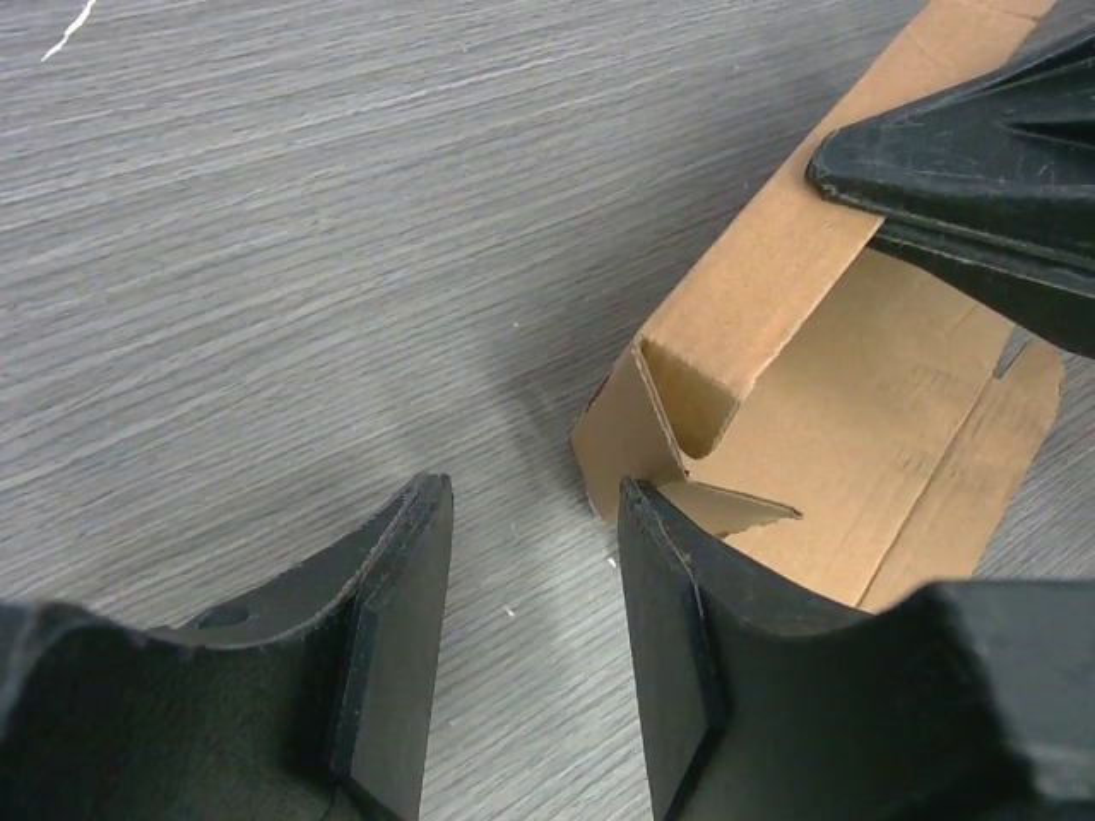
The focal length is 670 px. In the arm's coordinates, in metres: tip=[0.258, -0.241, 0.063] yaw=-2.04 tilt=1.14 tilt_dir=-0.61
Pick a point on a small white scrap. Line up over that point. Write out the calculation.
Small white scrap: at (65, 35)
Where the gripper would land: (486, 516)
Error right in the picture ≈ -0.121 m
Error up in the picture ≈ 0.126 m
Picture right, in the arm's axes = (cos(yaw), sin(yaw)) = (cos(-2.04), sin(-2.04)) = (-0.452, -0.892)
Picture up, in the arm's axes = (-sin(yaw), cos(yaw)) = (0.892, -0.452)
Move = error right * picture right + error up * picture up = -0.121 * (-0.452, -0.892) + 0.126 * (0.892, -0.452) = (0.167, 0.051) m
New position = tip + move = (0.258, -0.241) + (0.167, 0.051) = (0.425, -0.190) m
Distance to move = sqrt(0.167^2 + 0.051^2) = 0.175 m
Already lined up (within 0.02 m)? 0.175 >= 0.02, so no
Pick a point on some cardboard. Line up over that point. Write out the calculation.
Cardboard: at (811, 397)
Where the gripper would land: (486, 516)
Error right in the picture ≈ 0.113 m
Error up in the picture ≈ 0.043 m
Picture right, in the arm's axes = (cos(yaw), sin(yaw)) = (cos(-2.04), sin(-2.04)) = (-0.452, -0.892)
Picture up, in the arm's axes = (-sin(yaw), cos(yaw)) = (0.892, -0.452)
Move = error right * picture right + error up * picture up = 0.113 * (-0.452, -0.892) + 0.043 * (0.892, -0.452) = (-0.013, -0.120) m
New position = tip + move = (0.258, -0.241) + (-0.013, -0.120) = (0.245, -0.361) m
Distance to move = sqrt((-0.013)^2 + (-0.120)^2) = 0.121 m
Already lined up (within 0.02 m)? 0.121 >= 0.02, so no
